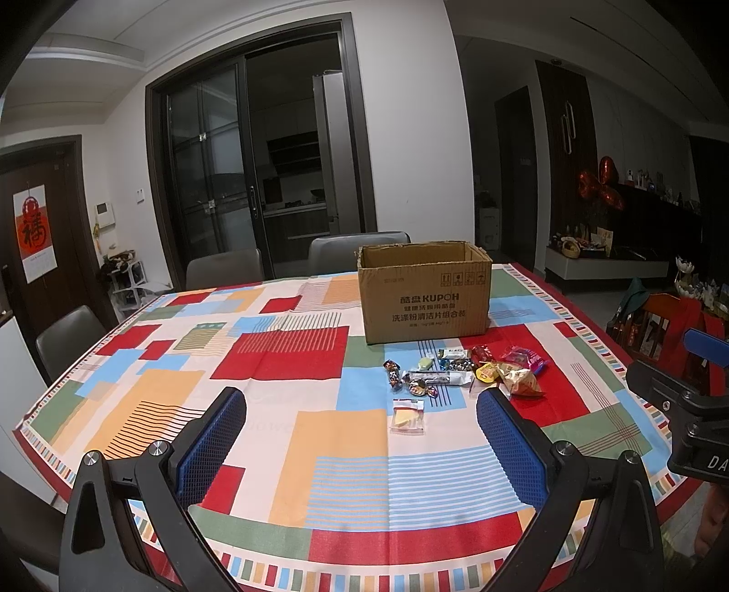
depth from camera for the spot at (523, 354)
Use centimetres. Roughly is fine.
40
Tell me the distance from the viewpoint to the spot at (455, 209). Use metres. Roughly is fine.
1.51
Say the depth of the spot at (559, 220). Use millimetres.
2110
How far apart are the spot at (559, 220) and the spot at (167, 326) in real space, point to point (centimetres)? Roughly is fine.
302
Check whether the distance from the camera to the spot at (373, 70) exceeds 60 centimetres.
yep
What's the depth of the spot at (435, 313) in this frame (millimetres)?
482
